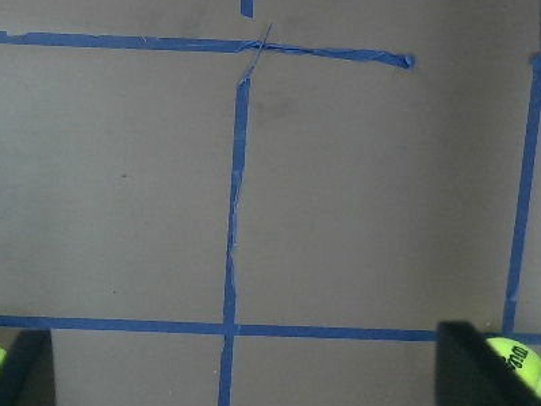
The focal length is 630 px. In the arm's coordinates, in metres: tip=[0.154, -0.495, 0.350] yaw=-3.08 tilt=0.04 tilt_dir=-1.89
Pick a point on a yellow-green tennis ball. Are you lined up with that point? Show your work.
Yellow-green tennis ball: pixel (520, 357)
Where the gripper would land: (206, 153)
Offset right in the picture ≈ 0.246 m
Offset up in the picture ≈ -0.166 m
Picture right, in the arm's axes = (cos(yaw), sin(yaw)) = (cos(-3.08), sin(-3.08)) = (-0.998, -0.062)
Picture up, in the arm's axes = (-sin(yaw), cos(yaw)) = (0.062, -0.998)
Move = offset right × picture right + offset up × picture up = 0.246 × (-0.998, -0.062) + (-0.166) × (0.062, -0.998) = (-0.256, 0.150) m
Goal = tip + move = (0.154, -0.495) + (-0.256, 0.150) = (-0.102, -0.345) m
Distance to move = √((-0.256)² + 0.150²) = 0.297 m
Lined up (within 0.02 m)? 0.297 ≥ 0.02, so no
